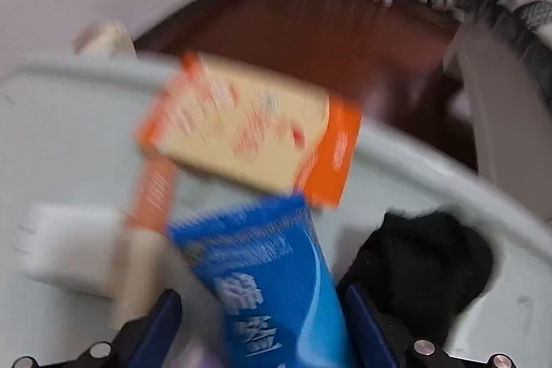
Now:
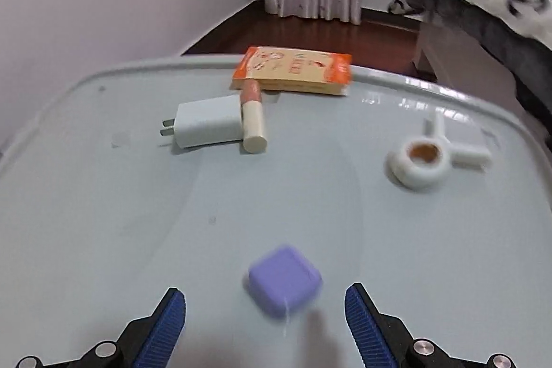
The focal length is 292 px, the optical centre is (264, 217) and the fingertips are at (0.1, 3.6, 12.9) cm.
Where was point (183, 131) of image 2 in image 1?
[31, 270]
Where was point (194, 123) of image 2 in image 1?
[46, 263]
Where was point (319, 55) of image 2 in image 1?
[304, 108]
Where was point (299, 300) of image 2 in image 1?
out of view
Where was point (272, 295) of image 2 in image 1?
out of view
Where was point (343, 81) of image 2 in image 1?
[328, 197]
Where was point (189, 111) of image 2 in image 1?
[47, 233]
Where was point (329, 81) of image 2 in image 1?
[299, 193]
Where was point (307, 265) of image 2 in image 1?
out of view
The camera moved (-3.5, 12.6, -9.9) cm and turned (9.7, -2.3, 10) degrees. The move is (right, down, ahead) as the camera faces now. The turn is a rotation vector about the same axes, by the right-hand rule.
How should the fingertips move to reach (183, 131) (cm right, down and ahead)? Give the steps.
In image 1: (31, 270)
Lens distortion: too large to triangulate
Estimated depth ≈ 20.2 cm
Right of the camera ≈ -6.0 cm
Down from the camera ≈ -6.3 cm
Offset = (right, down, depth) − fingertips = (-6.0, -6.3, 20.2) − (0.1, 3.6, 12.9) = (-6.1, -9.9, 7.3) cm
Would the fingertips close on that exact spot? no
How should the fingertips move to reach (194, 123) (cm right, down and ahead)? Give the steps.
In image 1: (46, 263)
Lens distortion: too large to triangulate
Estimated depth ≈ 20.2 cm
Right of the camera ≈ -5.1 cm
Down from the camera ≈ -6.9 cm
Offset = (right, down, depth) − fingertips = (-5.1, -6.9, 20.2) − (0.1, 3.6, 12.9) = (-5.2, -10.5, 7.3) cm
Would the fingertips close on that exact spot? no
